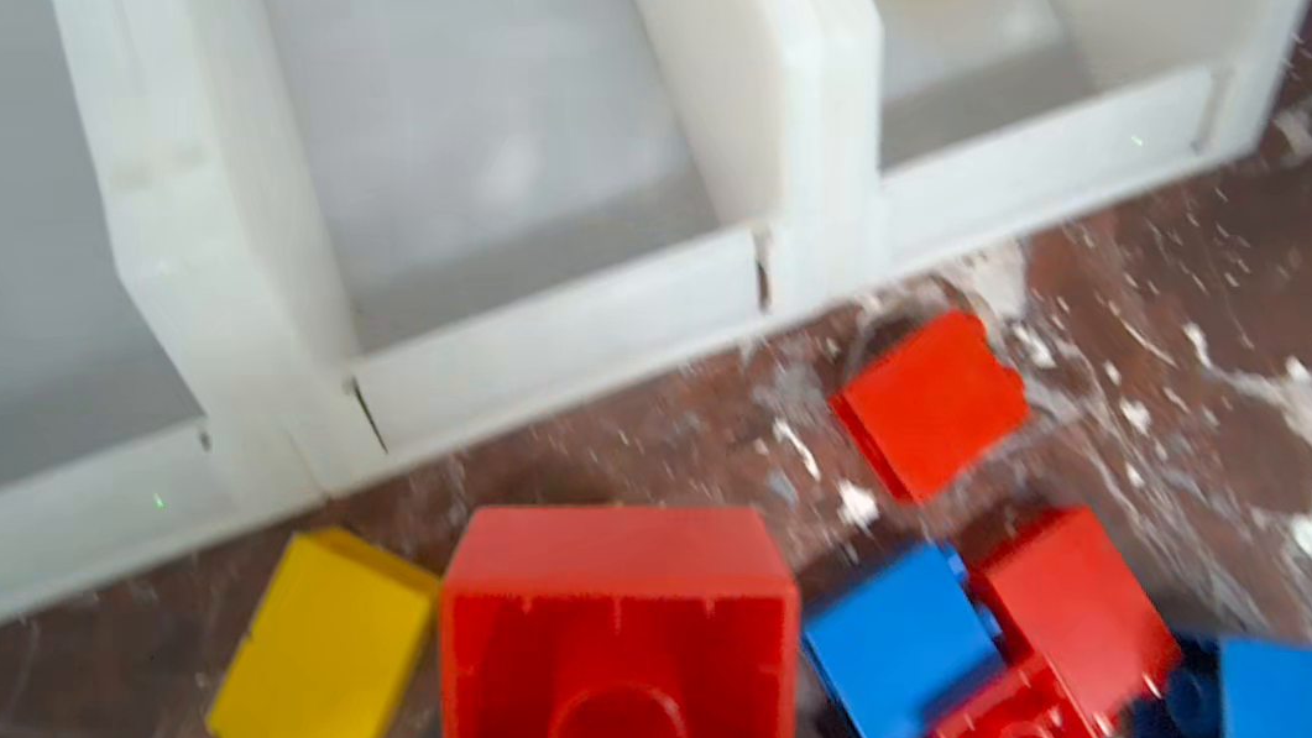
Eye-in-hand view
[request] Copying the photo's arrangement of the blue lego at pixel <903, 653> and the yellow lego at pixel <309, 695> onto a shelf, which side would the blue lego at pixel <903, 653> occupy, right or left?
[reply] Right.
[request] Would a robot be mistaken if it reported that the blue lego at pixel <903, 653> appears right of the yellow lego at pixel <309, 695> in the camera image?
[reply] No.
